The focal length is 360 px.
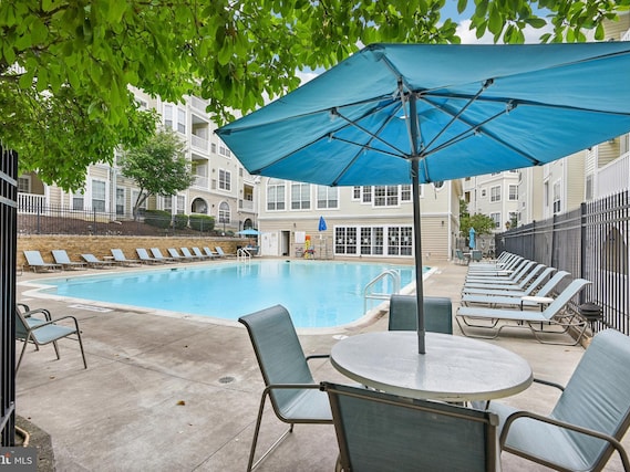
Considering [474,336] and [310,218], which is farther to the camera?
[310,218]

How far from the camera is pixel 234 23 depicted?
7.75 ft

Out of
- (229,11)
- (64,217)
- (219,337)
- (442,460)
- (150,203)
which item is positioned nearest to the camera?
(442,460)

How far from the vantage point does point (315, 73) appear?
425 cm

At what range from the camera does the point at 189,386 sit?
11.7 ft

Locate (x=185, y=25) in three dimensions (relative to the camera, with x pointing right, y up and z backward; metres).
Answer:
(-1.15, 1.87, -3.22)

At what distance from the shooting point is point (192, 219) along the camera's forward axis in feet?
88.4

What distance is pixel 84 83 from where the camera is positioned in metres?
3.29

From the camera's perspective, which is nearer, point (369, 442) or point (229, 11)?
point (369, 442)

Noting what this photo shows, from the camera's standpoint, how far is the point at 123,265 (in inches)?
736

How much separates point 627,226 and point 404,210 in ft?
67.3

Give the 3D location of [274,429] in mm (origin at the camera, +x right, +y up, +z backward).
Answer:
(-314, -1481, -2779)

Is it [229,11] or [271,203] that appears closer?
[229,11]

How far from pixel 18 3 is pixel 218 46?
1164 millimetres

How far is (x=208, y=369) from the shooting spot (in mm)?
4021

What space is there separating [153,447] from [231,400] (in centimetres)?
82

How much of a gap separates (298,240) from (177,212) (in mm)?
9524

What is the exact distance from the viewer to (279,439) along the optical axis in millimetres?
2615

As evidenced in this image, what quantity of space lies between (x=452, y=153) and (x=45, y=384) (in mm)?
4599

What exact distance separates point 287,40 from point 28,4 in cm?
222

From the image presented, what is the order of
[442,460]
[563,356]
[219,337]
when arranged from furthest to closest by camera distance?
[219,337] > [563,356] > [442,460]

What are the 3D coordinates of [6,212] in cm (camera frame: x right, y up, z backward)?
(-184, 14, -216)

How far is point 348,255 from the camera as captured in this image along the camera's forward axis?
27.1m
